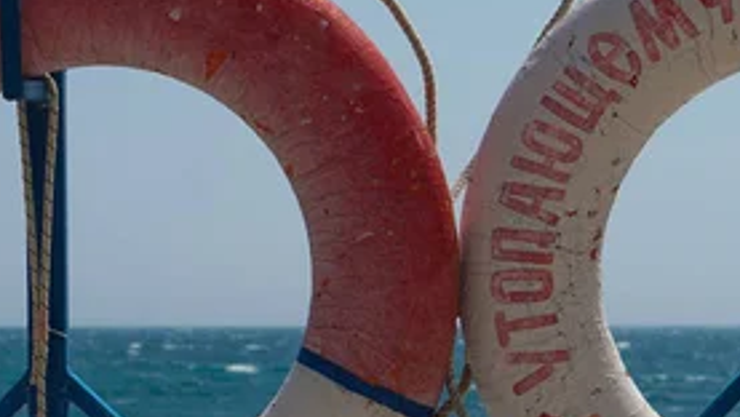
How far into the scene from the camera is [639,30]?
9.90 ft

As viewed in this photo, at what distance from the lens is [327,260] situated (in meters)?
2.99

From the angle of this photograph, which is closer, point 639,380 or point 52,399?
point 52,399

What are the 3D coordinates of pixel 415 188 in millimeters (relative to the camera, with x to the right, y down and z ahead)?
(70, -31, 2950)

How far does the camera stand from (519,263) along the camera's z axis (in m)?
2.99

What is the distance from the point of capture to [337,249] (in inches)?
117

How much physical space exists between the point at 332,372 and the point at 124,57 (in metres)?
0.61

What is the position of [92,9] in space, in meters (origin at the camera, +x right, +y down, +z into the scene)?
(-0.44, -0.31, 3.04)

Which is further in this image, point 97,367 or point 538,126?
point 97,367

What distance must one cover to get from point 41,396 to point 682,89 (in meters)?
1.18

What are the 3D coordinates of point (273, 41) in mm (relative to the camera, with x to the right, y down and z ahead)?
(-150, -261, 3009)

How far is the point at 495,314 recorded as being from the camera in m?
2.98

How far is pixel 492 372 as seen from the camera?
9.85 feet

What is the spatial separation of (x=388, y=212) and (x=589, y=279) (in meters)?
0.35

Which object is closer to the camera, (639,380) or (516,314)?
(516,314)

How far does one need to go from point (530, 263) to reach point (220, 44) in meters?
0.60

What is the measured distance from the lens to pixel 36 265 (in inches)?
126

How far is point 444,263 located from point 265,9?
490 millimetres

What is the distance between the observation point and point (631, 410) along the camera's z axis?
9.91 feet

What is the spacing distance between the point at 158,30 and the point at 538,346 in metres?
0.78

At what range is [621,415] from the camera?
301 cm
